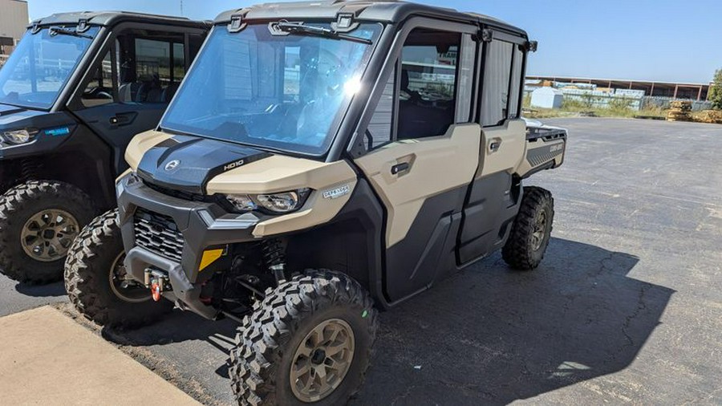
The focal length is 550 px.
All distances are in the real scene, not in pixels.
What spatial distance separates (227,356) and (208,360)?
13 centimetres

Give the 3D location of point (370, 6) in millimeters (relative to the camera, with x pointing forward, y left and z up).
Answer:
(3176, -53, 1127)

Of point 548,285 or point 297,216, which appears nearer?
point 297,216

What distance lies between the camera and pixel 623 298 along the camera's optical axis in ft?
16.4

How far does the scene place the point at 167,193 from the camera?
2.97 meters

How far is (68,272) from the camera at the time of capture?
142 inches

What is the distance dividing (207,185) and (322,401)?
4.25ft

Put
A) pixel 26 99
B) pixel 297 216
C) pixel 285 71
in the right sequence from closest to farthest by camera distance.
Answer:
pixel 297 216 < pixel 285 71 < pixel 26 99

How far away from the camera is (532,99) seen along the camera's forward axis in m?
37.2

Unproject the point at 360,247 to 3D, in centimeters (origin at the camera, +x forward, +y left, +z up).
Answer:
(323, 0, -26)

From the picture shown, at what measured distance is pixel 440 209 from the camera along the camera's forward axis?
3.75 meters

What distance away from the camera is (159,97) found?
5477 millimetres

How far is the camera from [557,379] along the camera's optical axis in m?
3.58

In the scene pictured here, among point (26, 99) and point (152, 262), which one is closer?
point (152, 262)

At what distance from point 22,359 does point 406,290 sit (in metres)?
2.47

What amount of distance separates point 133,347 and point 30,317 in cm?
96

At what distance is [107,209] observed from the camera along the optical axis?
5051mm

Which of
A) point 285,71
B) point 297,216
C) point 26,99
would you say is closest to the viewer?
point 297,216

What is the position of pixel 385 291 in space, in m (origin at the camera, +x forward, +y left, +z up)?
(3.47, -0.15, -0.56)

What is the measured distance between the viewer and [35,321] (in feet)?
13.0

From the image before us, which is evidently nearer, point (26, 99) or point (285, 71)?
point (285, 71)

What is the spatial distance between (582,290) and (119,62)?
4805mm

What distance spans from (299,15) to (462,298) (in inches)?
108
